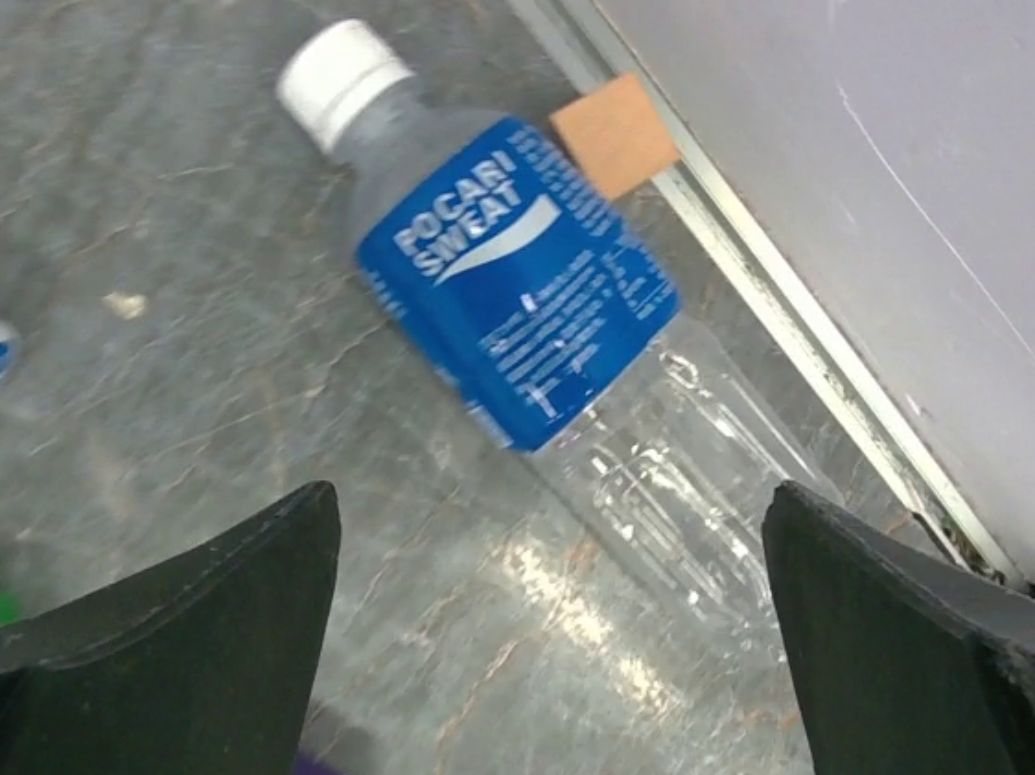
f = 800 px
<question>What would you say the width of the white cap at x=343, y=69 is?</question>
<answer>The width across the white cap at x=343, y=69 works out to 0.8 in.</answer>
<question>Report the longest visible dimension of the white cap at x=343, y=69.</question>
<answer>Judging from the image, the white cap at x=343, y=69 is about 1.2 in long.</answer>
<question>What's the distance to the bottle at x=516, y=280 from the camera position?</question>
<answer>The image puts the bottle at x=516, y=280 at a depth of 7.7 in.</answer>
